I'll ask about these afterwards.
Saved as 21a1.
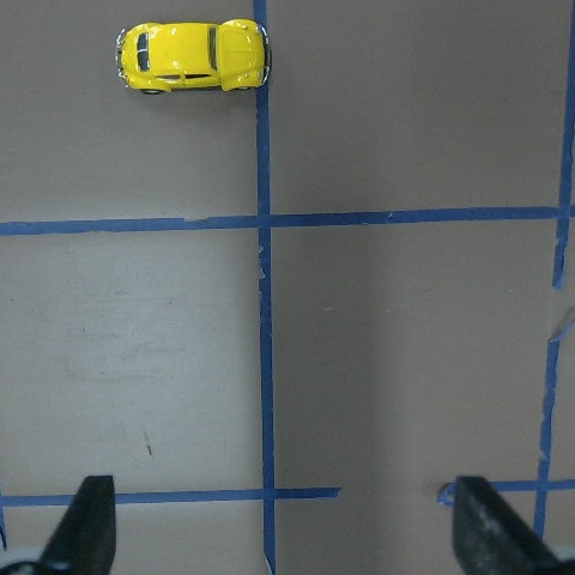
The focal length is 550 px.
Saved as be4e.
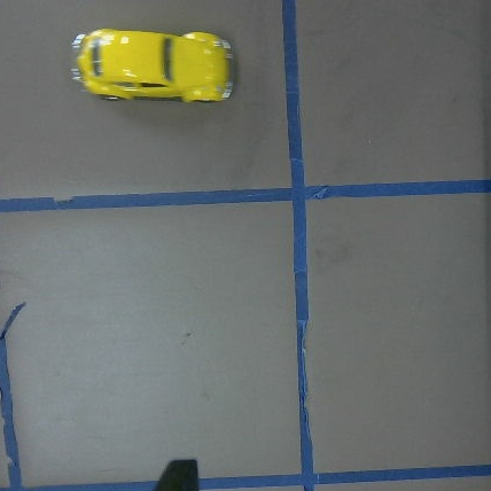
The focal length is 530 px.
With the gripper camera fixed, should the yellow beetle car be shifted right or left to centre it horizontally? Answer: right
